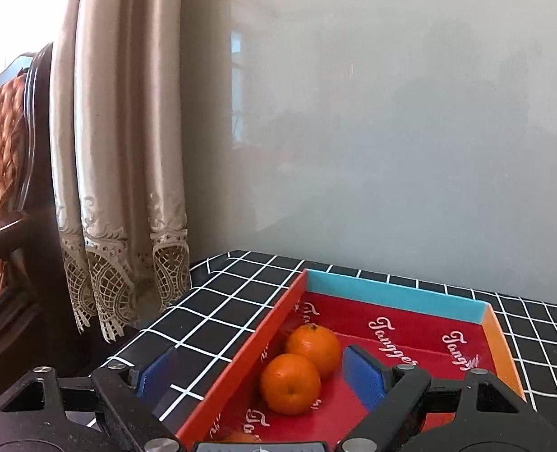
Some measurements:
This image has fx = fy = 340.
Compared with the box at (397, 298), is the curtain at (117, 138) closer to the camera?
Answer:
nope
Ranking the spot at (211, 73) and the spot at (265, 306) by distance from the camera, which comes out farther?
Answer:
I think the spot at (211, 73).
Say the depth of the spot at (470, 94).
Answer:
That's 36.5 centimetres.
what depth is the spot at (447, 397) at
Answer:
Roughly 8.1 centimetres from the viewpoint.
